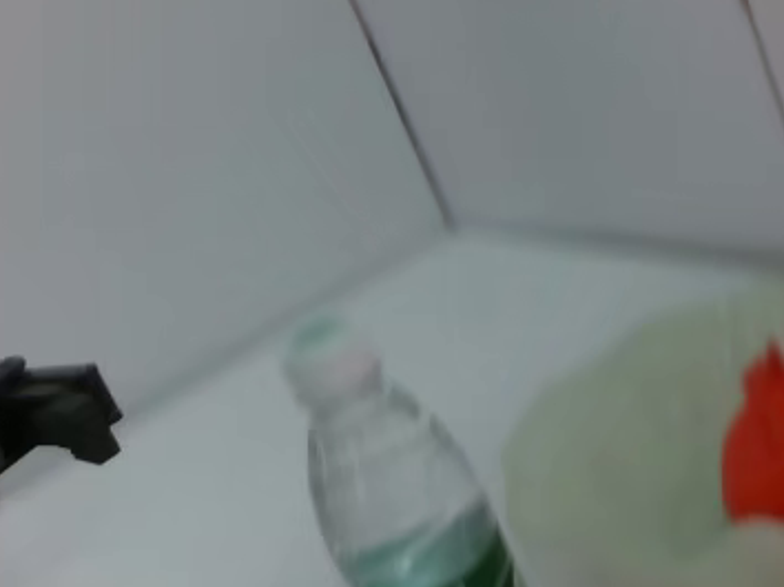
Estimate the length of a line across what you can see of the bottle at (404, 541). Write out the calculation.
True size ≈ 5.9 cm
Edges: (342, 575), (487, 498)
Size in the image = sqrt((487 - 342)^2 + (575 - 498)^2) = 164 px
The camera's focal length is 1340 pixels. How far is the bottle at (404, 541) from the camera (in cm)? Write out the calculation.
Depth = focal length * true size / size in the image = 1340 * 5.9 / 164 = 48.2 cm
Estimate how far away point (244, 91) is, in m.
1.006
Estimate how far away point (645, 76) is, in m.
0.835
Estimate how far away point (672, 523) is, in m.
0.601
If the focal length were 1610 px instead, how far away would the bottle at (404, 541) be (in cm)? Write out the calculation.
Depth = focal length * true size / size in the image = 1610 * 5.9 / 164 = 57.9 cm
